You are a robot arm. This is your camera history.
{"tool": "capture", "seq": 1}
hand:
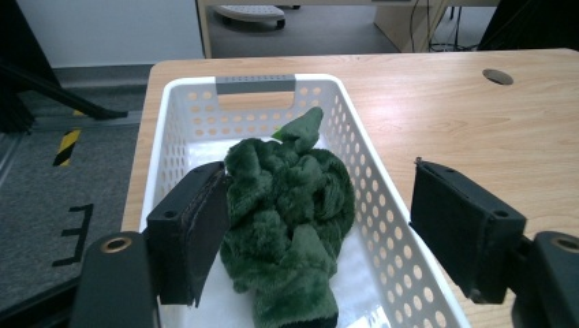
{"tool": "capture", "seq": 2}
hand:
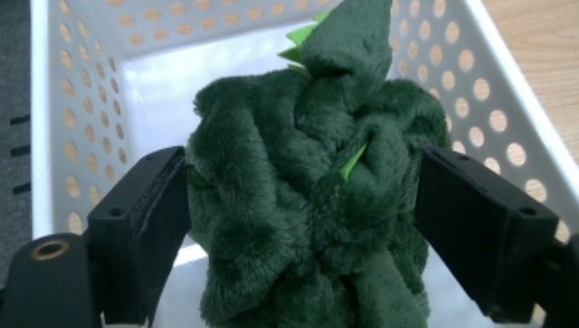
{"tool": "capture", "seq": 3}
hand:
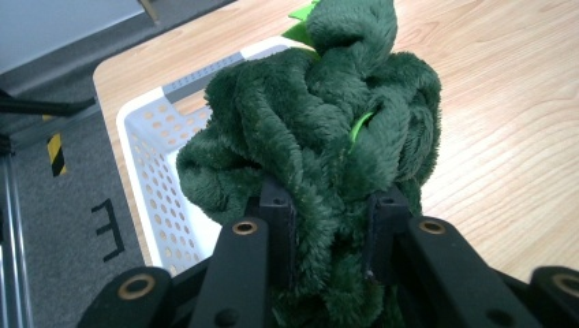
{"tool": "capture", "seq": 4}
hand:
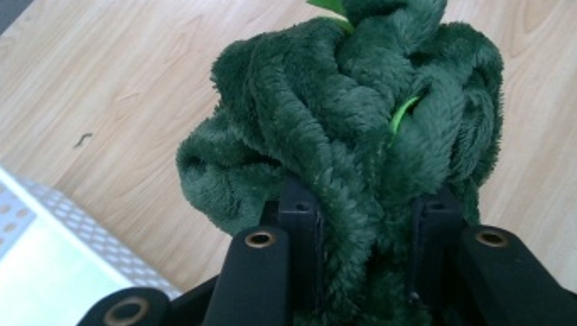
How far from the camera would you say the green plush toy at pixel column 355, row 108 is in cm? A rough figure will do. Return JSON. {"answer_cm": 7}
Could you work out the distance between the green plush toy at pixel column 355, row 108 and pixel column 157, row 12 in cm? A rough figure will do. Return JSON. {"answer_cm": 37}
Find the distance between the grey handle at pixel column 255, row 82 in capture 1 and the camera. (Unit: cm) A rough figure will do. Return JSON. {"answer_cm": 29}
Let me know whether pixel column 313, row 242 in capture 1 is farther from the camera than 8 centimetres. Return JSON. {"answer": true}
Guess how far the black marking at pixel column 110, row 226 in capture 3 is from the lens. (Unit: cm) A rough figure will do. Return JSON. {"answer_cm": 95}
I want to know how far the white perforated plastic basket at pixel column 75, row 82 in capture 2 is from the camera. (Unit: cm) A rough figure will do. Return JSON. {"answer_cm": 15}
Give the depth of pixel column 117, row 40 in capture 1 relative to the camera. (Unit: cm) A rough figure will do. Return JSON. {"answer_cm": 126}
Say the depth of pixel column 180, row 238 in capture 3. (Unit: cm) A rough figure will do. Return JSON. {"answer_cm": 25}
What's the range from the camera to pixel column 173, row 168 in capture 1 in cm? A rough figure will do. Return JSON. {"answer_cm": 25}
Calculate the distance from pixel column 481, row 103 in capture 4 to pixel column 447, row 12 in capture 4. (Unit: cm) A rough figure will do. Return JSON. {"answer_cm": 26}
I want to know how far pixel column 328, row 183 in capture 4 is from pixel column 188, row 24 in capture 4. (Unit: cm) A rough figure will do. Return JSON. {"answer_cm": 34}
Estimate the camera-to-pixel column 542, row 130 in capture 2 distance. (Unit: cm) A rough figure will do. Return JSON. {"answer_cm": 13}
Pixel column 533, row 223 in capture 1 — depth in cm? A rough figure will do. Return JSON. {"answer_cm": 30}
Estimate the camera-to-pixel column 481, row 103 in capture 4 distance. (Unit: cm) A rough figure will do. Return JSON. {"answer_cm": 9}
